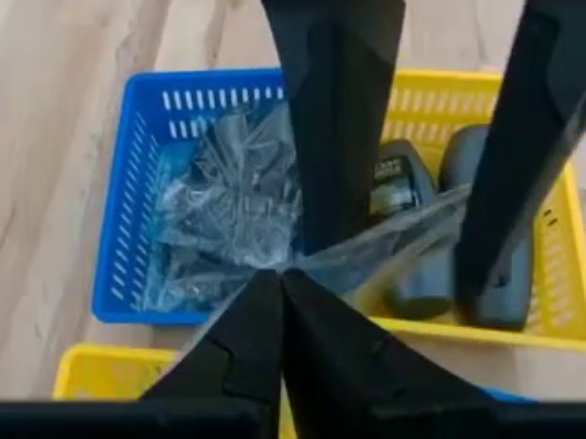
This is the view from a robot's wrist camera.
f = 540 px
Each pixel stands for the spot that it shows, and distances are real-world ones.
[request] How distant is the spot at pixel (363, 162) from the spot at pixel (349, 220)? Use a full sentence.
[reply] The distance separating the spot at pixel (349, 220) and the spot at pixel (363, 162) is roughly 1.5 cm.
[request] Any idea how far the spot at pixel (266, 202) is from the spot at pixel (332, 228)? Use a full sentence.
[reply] The straight-line distance between the spot at pixel (266, 202) and the spot at pixel (332, 228) is 15.7 cm.
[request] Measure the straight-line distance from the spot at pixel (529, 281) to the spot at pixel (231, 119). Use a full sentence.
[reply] The distance from the spot at pixel (529, 281) to the spot at pixel (231, 119) is 17.6 cm.
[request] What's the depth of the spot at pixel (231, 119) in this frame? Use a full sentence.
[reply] The camera is separated from the spot at pixel (231, 119) by 29.7 cm.
